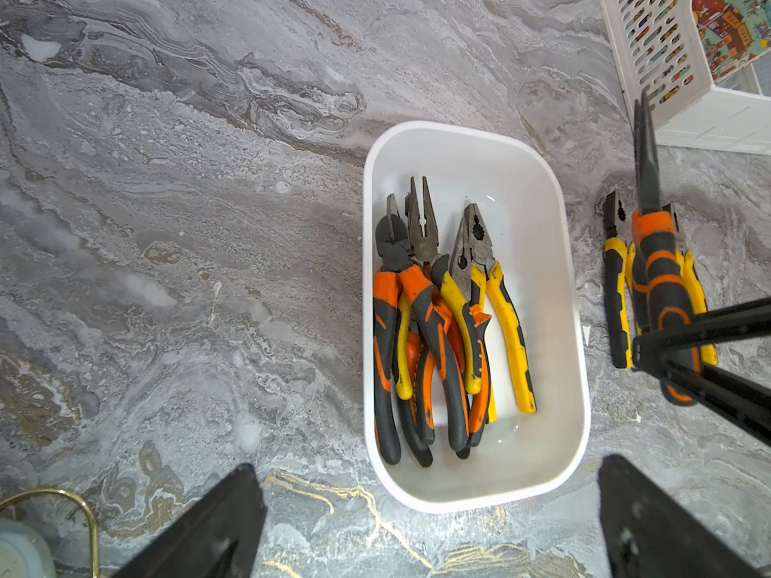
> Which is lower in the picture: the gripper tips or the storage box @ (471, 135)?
the gripper tips
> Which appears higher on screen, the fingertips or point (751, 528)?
the fingertips
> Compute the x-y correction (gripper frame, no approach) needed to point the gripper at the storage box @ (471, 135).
right by 31 millimetres / up by 57 millimetres
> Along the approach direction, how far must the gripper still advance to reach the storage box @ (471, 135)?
approximately 222 millimetres
